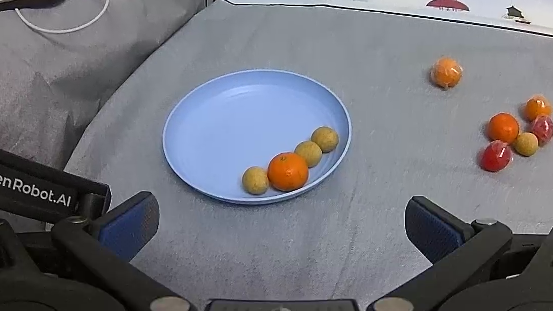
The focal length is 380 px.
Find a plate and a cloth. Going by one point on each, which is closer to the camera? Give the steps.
Plate: at (236, 117), depth ≈ 43.2 cm
Cloth: at (388, 225), depth ≈ 32.0 cm
Comparison: 32.0 < 43.2
Answer: cloth
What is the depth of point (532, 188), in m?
0.328
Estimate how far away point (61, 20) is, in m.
0.375
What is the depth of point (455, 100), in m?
0.445
